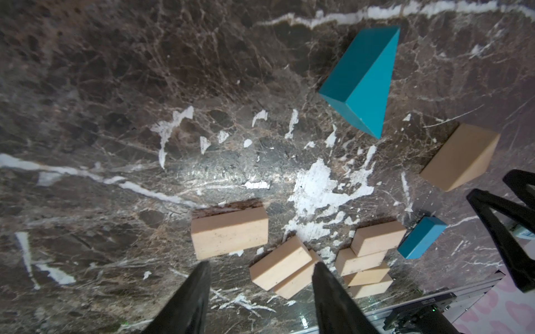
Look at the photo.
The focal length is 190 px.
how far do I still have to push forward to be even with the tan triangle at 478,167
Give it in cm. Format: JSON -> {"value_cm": 8.7}
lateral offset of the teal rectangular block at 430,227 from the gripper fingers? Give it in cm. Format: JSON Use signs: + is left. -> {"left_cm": -21.1}
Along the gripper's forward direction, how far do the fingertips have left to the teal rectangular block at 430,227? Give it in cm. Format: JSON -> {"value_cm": 11.4}
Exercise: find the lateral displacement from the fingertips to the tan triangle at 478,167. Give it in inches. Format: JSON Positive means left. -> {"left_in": -7.7}
